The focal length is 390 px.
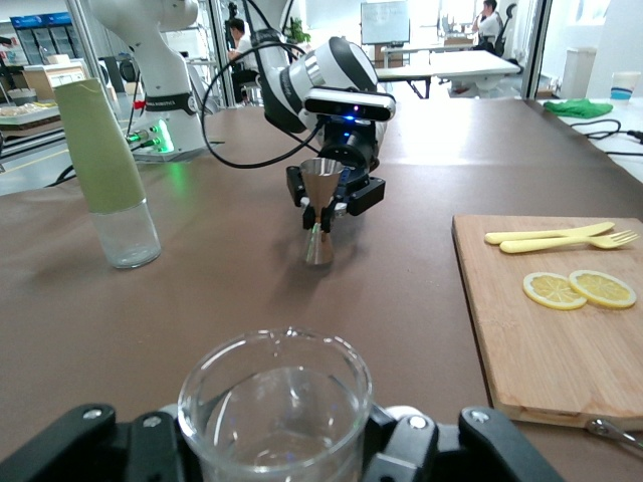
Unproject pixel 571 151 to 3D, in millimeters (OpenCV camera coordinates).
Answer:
(539, -200, 842)

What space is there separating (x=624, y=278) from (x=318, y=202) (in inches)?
12.94

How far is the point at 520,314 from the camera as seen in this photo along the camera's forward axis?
1.191 ft

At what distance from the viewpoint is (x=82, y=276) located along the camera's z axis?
0.512 metres

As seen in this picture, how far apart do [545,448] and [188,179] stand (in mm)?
782

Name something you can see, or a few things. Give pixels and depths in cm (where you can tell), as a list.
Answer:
- beaker (273,407)
- jigger (319,206): 41.0 cm

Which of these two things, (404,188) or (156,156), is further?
(156,156)

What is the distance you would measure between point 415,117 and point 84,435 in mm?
1281

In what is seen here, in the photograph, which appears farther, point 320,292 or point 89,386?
point 320,292

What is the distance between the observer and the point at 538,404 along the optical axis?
0.913 ft

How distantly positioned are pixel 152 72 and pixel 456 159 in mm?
732

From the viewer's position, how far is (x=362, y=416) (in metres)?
0.112

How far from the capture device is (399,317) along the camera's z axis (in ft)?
1.310

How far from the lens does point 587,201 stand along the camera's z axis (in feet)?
2.003

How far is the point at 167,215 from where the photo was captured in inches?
26.60

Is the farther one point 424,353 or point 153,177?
point 153,177

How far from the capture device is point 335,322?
1.312 feet

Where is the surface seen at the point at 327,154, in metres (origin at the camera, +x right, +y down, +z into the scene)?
(0.003, -0.104, 0.454)
